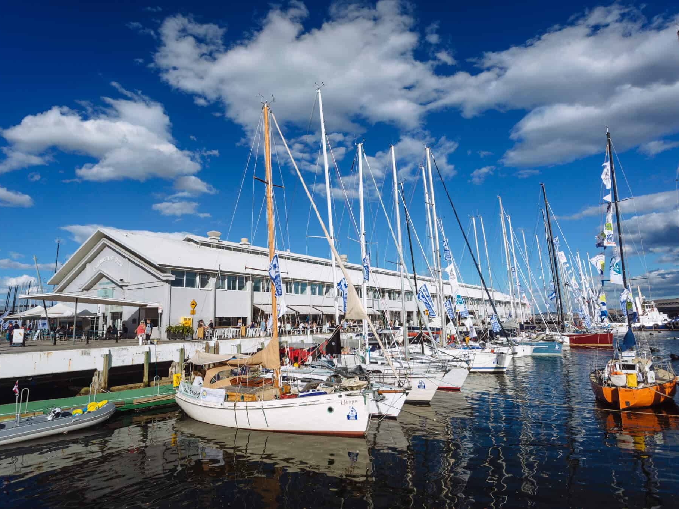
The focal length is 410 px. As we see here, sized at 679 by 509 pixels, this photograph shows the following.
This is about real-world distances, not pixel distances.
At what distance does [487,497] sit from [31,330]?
173ft

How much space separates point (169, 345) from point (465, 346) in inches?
1044

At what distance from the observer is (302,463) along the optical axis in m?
14.6

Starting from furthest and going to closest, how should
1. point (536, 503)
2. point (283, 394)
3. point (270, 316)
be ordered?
point (270, 316) > point (283, 394) > point (536, 503)

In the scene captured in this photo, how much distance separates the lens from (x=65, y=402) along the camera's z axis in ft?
75.1

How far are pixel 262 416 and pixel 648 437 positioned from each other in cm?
1617

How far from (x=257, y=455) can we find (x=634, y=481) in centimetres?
1264

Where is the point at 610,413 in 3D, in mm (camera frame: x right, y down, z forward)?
(13852, 8132, 20538)

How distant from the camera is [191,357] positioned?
2223cm

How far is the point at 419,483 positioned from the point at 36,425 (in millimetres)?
16529

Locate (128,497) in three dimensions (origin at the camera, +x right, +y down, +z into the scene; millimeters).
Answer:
(-6230, 7204, 12189)

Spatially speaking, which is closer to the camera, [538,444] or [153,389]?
[538,444]

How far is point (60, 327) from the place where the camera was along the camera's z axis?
46.6m

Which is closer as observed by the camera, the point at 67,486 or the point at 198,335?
the point at 67,486

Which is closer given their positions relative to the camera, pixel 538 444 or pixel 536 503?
pixel 536 503

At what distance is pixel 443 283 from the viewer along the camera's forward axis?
118 feet

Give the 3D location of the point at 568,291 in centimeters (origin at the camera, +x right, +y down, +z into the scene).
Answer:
(4181, 679, 7345)

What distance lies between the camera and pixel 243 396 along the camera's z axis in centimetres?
1898

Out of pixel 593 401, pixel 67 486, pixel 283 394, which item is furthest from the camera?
pixel 593 401

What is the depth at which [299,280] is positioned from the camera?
50.3 m

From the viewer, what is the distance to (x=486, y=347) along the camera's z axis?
3772 centimetres

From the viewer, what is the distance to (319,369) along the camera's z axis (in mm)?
23852

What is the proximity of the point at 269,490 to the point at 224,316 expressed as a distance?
3162cm
